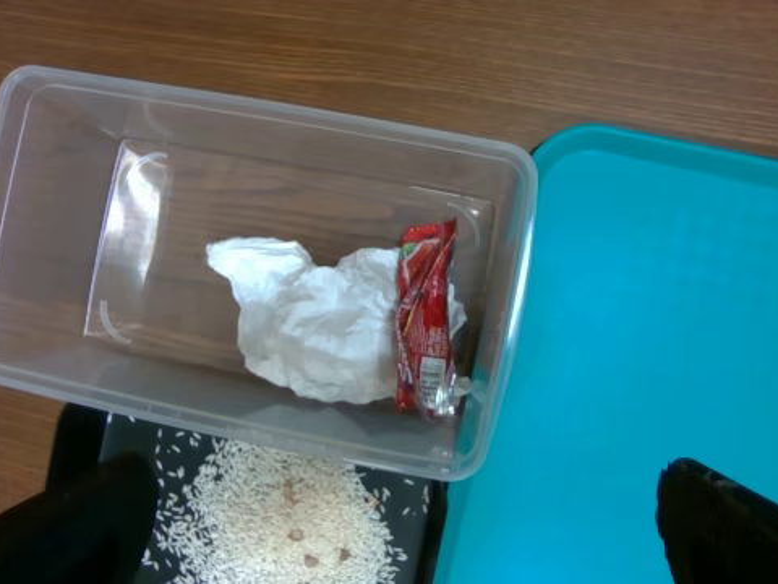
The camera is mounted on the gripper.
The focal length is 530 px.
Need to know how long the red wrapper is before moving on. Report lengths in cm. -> Along its longest axis, the red wrapper measures 12.8 cm.
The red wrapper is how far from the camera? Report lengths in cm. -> The depth at the red wrapper is 35.9 cm.
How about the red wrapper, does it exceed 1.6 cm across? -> yes
